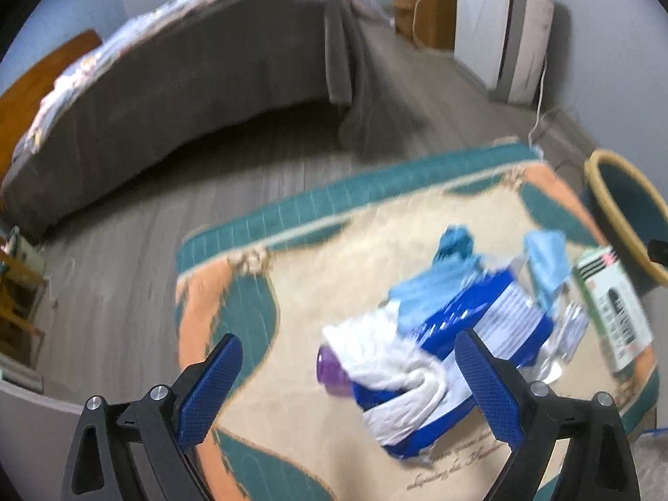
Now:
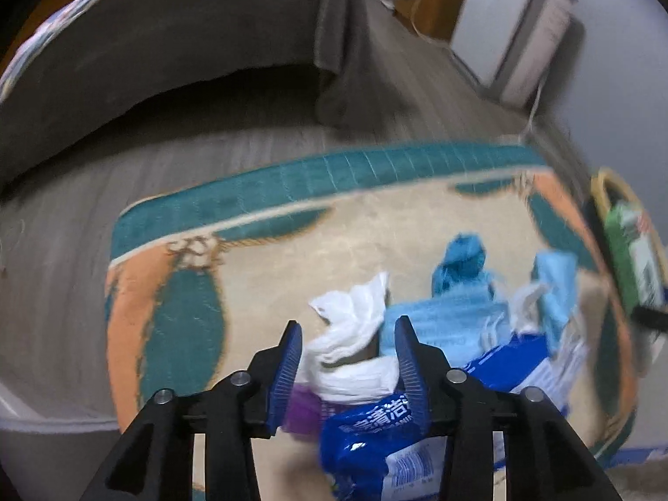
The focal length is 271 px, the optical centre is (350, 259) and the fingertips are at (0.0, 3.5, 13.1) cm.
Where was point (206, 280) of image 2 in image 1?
[260, 281]
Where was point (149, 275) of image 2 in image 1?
[215, 282]
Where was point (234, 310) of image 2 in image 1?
[282, 302]
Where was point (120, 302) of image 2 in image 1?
[191, 305]
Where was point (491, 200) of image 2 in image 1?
[484, 196]
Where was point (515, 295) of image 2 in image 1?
[498, 265]
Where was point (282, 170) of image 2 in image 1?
[311, 196]
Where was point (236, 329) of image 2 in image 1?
[284, 316]
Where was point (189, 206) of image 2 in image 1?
[240, 229]
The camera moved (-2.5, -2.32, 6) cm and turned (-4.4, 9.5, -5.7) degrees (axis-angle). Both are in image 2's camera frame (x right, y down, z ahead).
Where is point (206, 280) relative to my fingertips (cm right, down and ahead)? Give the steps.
Match in image 1: (260, 281)
Lens distortion: too large to triangulate
Depth by eye ≈ 17.7 cm
Right of the camera ≈ -10.5 cm
Down from the camera ≈ 1.5 cm
Offset = (right, down, depth) - fingertips = (-10.5, 1.5, 17.7) - (0.0, 3.5, 13.1) = (-10.5, -2.0, 4.6) cm
Is that point where the fingertips would close? no
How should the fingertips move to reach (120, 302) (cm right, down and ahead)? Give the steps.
Match in image 1: (191, 305)
Lens distortion: too large to triangulate
Depth by eye ≈ 15.7 cm
Right of the camera ≈ -18.6 cm
Down from the camera ≈ 3.4 cm
Offset = (right, down, depth) - fingertips = (-18.6, 3.4, 15.7) - (0.0, 3.5, 13.1) = (-18.6, -0.1, 2.6) cm
Is that point where the fingertips would close? no
